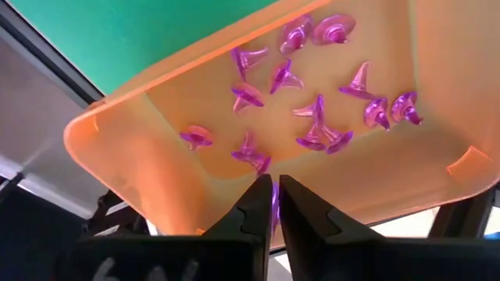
fingertips to the orange bin at (157, 157) under 20 centimetres? Yes.
